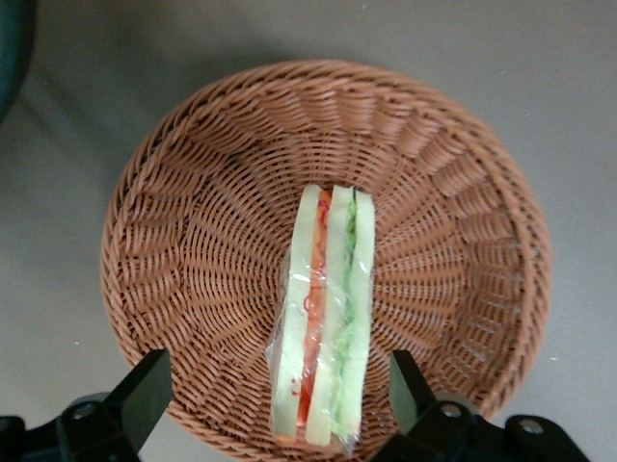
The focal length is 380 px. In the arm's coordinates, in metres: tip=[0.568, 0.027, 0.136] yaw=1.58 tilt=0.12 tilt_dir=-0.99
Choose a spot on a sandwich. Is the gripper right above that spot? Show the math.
Sandwich: pixel (323, 322)
Where the gripper would land: (296, 314)
Offset right in the image: about 0.015 m
Offset up in the image: about -0.004 m
Image right, in the arm's axes = (cos(yaw), sin(yaw)) = (cos(1.58), sin(1.58)) = (-0.009, 1.000)
Image up, in the arm's axes = (-sin(yaw), cos(yaw)) = (-1.000, -0.009)
Move = offset right * image right + offset up * image up = 0.015 * (-0.009, 1.000) + (-0.004) * (-1.000, -0.009) = (0.004, 0.015) m
Target = tip + move = (0.568, 0.027) + (0.004, 0.015) = (0.572, 0.042) m
Distance to move = sqrt(0.004^2 + 0.015^2) = 0.016 m
Lined up (within 0.02 m)? 0.016 < 0.02, so yes
